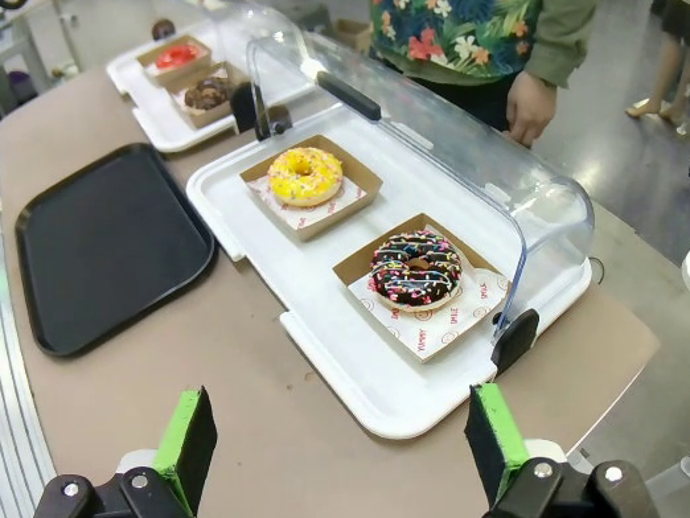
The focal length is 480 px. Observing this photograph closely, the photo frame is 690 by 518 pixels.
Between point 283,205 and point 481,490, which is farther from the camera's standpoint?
point 283,205

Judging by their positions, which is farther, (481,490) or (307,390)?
(307,390)

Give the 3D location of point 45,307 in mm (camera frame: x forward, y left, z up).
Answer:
(536, 388, -64)

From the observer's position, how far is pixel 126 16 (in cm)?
265.0

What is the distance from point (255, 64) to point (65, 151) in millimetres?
418

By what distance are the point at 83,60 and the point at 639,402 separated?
11.197 feet

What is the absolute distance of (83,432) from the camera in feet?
1.413

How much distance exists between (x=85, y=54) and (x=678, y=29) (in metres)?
3.323

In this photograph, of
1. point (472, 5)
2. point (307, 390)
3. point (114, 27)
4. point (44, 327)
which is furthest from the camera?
point (114, 27)

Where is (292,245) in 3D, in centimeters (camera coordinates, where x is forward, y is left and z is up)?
(54.7, 6.0, 1.6)

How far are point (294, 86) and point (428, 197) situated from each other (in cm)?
24.4

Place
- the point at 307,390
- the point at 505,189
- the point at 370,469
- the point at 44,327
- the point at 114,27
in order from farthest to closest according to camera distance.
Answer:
the point at 114,27, the point at 44,327, the point at 307,390, the point at 370,469, the point at 505,189

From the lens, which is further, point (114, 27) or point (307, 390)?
point (114, 27)

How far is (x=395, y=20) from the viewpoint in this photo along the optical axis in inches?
27.60

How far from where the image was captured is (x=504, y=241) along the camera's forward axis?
51.8 cm

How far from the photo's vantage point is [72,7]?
2.341 m

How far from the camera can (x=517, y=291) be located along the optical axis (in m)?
0.362

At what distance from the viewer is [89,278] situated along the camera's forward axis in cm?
55.5

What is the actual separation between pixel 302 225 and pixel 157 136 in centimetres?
33.1

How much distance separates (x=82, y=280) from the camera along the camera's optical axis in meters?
0.553

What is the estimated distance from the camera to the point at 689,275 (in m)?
0.452

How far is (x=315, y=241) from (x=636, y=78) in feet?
7.873

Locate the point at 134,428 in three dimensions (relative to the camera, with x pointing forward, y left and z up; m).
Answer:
(0.431, 0.213, -0.171)
